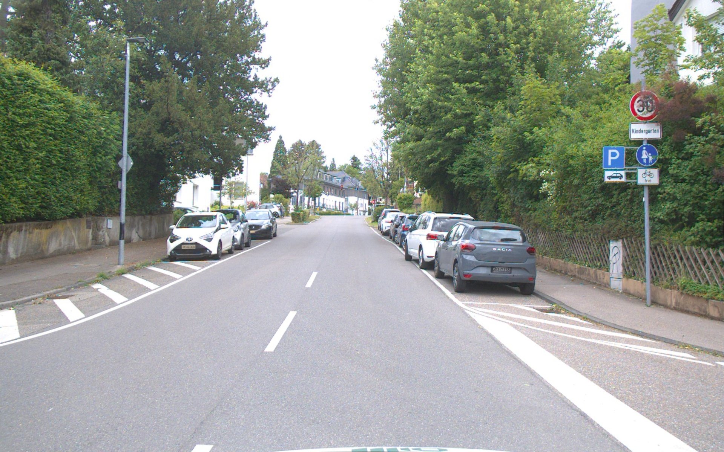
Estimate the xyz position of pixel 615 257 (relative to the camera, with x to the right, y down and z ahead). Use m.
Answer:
(5.71, 0.76, 14.03)

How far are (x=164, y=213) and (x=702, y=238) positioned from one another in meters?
23.4

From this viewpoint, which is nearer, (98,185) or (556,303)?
(556,303)

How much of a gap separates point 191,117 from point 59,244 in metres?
7.42

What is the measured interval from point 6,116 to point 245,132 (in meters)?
11.5

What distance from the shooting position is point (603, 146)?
13800 mm

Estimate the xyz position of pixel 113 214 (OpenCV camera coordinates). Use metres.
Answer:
(-9.51, -0.29, 22.72)

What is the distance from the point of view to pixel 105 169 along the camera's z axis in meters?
19.8

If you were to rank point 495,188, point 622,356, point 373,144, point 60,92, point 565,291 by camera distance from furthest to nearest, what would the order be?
1. point 373,144
2. point 495,188
3. point 60,92
4. point 565,291
5. point 622,356

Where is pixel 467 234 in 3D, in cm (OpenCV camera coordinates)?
(220, 26, 1342)

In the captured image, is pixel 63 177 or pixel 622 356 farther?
pixel 63 177

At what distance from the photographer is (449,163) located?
32.7 metres

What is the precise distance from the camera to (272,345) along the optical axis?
7551 millimetres

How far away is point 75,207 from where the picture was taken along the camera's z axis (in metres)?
18.5

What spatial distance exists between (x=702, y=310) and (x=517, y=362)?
568 cm

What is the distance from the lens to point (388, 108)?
32.9 meters

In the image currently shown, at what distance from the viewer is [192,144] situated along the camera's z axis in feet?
74.2

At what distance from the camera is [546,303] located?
1222cm

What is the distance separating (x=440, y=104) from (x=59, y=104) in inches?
635

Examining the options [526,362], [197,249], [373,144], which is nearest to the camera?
[526,362]

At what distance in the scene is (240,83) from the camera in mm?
27963

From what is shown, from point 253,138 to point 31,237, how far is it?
13.2m

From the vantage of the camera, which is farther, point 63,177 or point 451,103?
point 451,103
